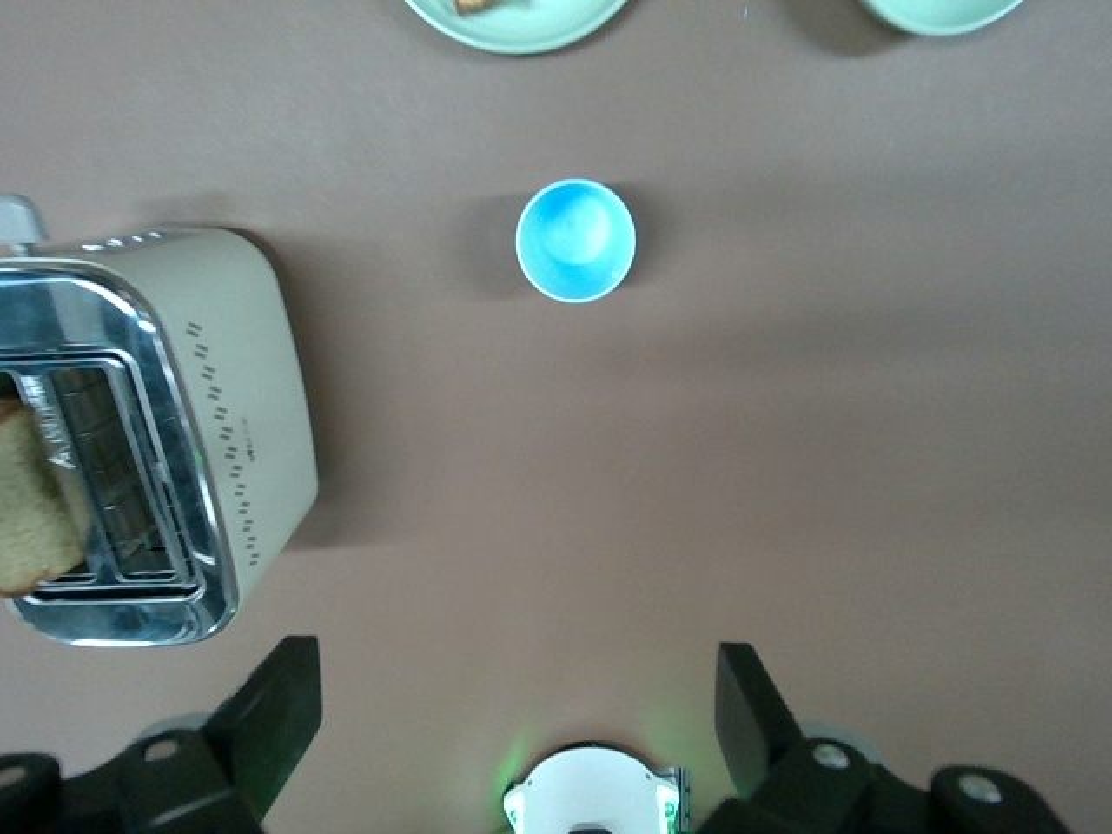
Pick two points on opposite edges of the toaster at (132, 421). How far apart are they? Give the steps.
Physical size ≈ 18.1 cm
Opposite edges: (37, 421), (308, 421)
Size in pixels = 308 - 37 = 271 px
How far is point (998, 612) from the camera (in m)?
0.637
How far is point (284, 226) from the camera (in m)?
0.511
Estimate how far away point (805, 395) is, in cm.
55.7
